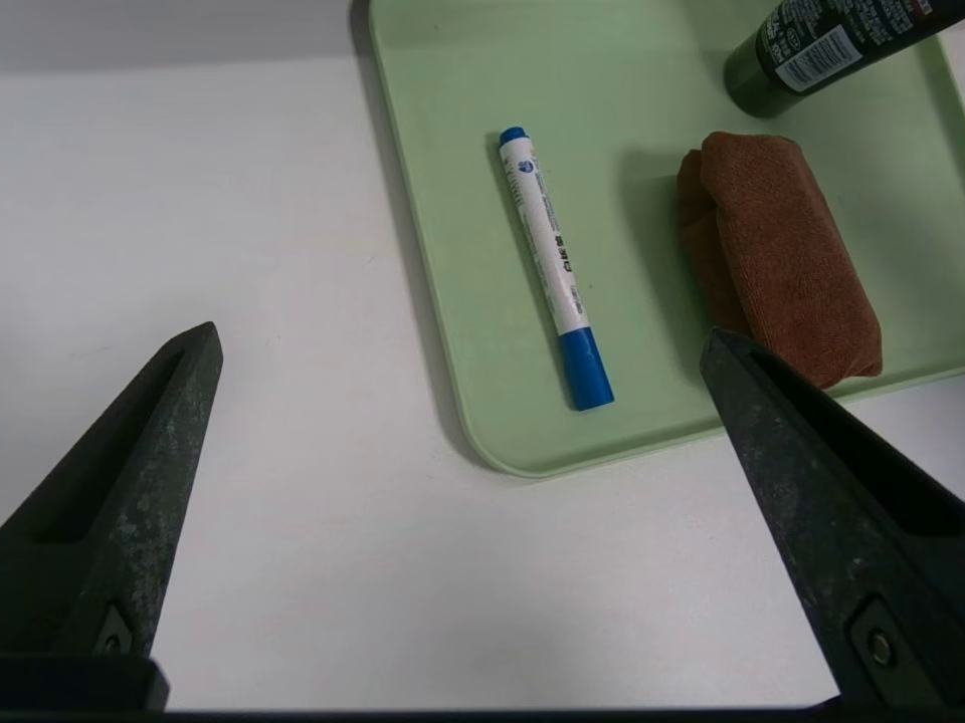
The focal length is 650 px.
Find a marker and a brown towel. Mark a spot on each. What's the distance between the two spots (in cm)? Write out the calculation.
Marker: at (586, 375), depth ≈ 30.6 cm
Brown towel: at (778, 282), depth ≈ 29.7 cm
Difference in the image plane ≈ 9.7 cm
Depth difference = 30.6 - 29.7 = 0.9 cm
Total distance = √(difference in the image plane² + depth difference²) = √(9.7² + 0.9²) = 9.7 cm
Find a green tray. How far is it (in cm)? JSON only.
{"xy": [591, 71], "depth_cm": 35.9}
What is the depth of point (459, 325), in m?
0.309
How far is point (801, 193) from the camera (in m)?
0.305
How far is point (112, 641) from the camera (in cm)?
7.4
